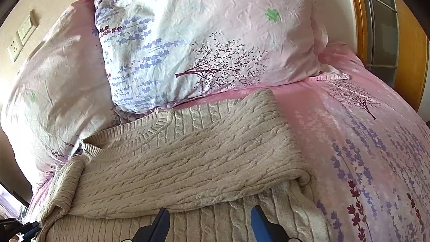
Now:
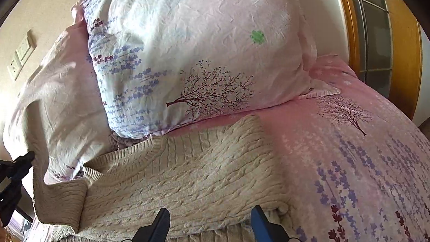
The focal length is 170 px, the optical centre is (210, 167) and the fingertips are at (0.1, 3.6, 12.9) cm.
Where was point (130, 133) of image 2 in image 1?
[134, 107]
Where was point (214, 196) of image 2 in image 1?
[229, 166]
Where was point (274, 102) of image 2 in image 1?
[285, 80]
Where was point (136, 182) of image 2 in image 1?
[140, 155]
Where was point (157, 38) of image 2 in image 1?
[170, 9]
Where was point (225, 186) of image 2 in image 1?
[241, 155]
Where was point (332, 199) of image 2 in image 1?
[349, 175]
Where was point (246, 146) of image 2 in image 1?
[262, 116]
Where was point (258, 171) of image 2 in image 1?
[275, 140]
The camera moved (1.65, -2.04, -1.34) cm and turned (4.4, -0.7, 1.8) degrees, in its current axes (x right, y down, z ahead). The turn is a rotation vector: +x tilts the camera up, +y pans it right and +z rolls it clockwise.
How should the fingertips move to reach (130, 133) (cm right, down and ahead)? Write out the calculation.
Same point in image 1: (134, 107)
Lens distortion: too large to triangulate
Depth: about 31.3 cm
Right of the camera: about -16.3 cm
Down from the camera: about -6.8 cm
From the fingertips = (right, down, depth) - fingertips = (-16.3, -6.8, 31.3) - (0.1, 3.6, 12.9) = (-16.4, -10.4, 18.4) cm
Between the fingers? no
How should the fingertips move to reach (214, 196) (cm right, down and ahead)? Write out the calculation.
Same point in image 1: (229, 166)
Lens distortion: small
Without the rotation = (229, 166) rotated by (-4.4, 0.7, -1.8) degrees = (231, 178)
Disparity in y = 178 - 196 = -18 px
Pixels from centre = 178 - 167 = 11 px
Depth = (focal length * move down - pixels from centre * move ahead) / disparity = (170 * (-2.04) - 11 * (-1.34)) / (-18) = (-346.8 - (-14.74)) / (-18) = -332.06 / (-18) = 18.4 cm
Right of the camera = (x - centre x) * depth / focal length = (214 - 210) * 18.4 / 170 = 0.4 cm
Down from the camera = (y - centre y) * depth / focal length = (196 - 167) * 18.4 / 170 = 3.1 cm
From the fingertips = (right, down, depth) - fingertips = (0.4, 3.1, 18.4) - (0.1, 3.6, 12.9) = (0.3, -0.5, 5.5) cm
Between the fingers? no
